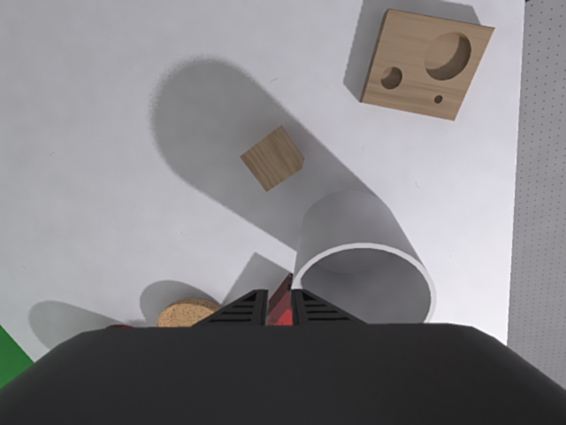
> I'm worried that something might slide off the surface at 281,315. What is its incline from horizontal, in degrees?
0°.
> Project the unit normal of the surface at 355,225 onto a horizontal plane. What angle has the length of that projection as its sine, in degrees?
90°.
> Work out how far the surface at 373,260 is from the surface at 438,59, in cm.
16 cm.
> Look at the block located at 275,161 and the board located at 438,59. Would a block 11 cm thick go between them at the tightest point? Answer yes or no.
No.
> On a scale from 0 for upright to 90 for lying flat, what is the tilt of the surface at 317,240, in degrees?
0°.
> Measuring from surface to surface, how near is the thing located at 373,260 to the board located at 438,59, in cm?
7 cm.
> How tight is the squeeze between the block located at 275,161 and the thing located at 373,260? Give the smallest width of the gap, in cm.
4 cm.
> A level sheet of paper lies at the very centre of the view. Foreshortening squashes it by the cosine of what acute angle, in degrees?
25°.
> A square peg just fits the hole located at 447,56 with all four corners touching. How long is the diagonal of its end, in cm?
3 cm.
